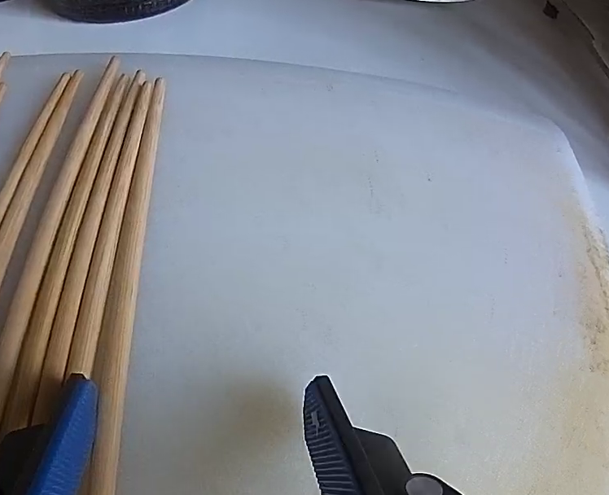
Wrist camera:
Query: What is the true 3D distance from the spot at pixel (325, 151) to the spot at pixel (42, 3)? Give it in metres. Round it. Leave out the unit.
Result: 0.22
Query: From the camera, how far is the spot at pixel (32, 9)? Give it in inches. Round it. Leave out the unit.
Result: 10
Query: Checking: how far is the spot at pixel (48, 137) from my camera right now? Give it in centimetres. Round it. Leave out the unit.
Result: 17
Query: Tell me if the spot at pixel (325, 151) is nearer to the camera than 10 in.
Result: Yes
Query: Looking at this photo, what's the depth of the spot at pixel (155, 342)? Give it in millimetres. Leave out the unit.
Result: 134
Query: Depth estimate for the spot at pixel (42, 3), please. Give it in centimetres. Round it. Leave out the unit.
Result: 26
